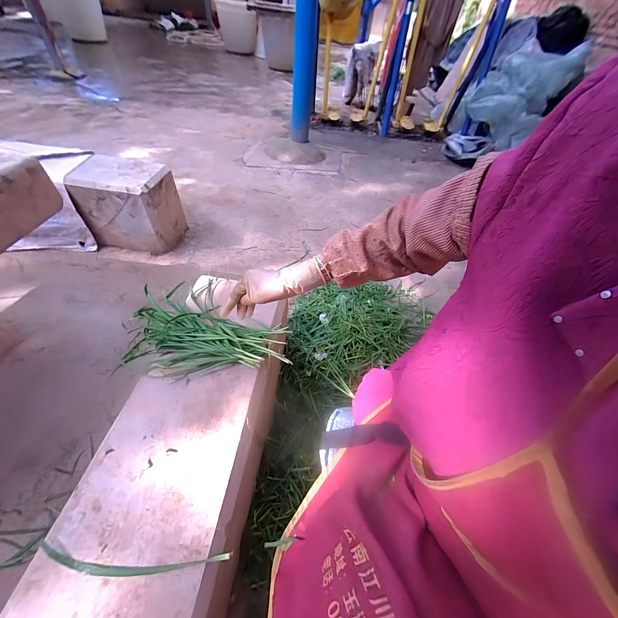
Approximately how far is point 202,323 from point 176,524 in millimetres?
362

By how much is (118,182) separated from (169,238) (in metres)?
0.28

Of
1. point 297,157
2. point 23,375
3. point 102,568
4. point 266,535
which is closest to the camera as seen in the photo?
point 102,568

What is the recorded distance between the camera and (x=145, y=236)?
1229 mm

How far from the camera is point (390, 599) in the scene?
0.26 m

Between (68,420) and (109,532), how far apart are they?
0.51 metres

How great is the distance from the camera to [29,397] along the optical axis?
2.490 feet

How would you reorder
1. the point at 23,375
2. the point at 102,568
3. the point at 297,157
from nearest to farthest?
the point at 102,568 < the point at 23,375 < the point at 297,157

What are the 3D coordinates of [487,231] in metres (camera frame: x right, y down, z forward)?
(0.142, -0.061, 0.216)

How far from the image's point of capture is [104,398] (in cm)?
79.1

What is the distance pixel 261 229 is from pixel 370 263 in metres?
1.24

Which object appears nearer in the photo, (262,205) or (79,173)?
(79,173)

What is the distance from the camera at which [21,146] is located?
3.795 feet

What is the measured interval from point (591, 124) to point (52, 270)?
5.439 ft

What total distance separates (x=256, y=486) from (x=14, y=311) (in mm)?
1093

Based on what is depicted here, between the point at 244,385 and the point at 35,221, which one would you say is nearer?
the point at 244,385

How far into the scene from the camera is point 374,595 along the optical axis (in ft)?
0.88

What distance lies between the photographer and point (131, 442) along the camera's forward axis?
0.47 metres

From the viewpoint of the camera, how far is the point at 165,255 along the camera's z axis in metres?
1.28

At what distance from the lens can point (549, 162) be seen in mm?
169

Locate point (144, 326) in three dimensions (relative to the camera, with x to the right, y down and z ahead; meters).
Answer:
(-0.378, 0.041, 0.629)

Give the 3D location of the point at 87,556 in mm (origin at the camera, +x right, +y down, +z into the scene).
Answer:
(-305, 341, 376)

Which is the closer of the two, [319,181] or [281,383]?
[281,383]
